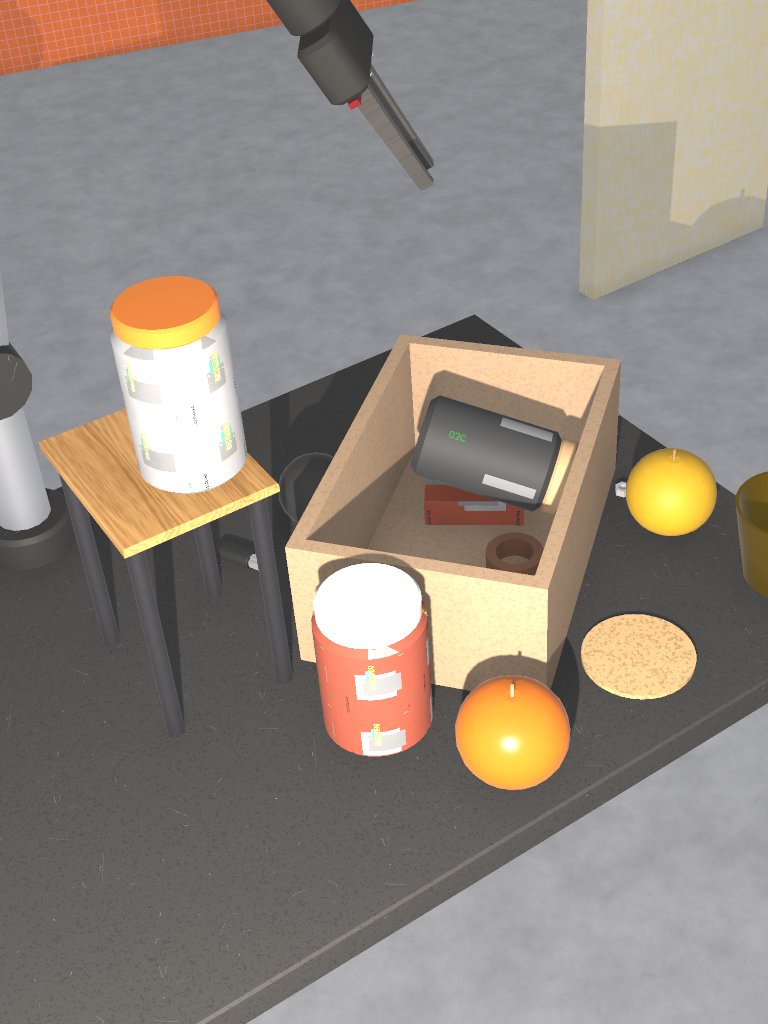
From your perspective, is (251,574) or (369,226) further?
(369,226)

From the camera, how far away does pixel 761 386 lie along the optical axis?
8.307ft

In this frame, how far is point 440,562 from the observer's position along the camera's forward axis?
3.365 feet

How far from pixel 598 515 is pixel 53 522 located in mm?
475

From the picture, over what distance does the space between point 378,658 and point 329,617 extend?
0.146ft

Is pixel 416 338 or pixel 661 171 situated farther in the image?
pixel 661 171

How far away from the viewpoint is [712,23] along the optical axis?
101.56 inches

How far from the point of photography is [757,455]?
2379 millimetres

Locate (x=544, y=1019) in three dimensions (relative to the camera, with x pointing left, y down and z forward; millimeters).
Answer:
(-184, 581, 1605)

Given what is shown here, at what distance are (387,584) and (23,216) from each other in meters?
2.490

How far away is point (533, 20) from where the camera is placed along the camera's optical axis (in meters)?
3.961

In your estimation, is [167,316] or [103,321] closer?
[167,316]

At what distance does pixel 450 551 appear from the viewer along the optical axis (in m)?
1.211

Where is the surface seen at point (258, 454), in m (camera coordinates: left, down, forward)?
(0.120, -0.055, 1.341)

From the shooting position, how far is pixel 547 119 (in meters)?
3.454

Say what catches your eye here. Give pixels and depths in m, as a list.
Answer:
- coaster (638, 656): 1.100 m

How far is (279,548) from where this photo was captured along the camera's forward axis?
123.3 cm

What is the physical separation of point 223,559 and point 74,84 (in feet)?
9.656
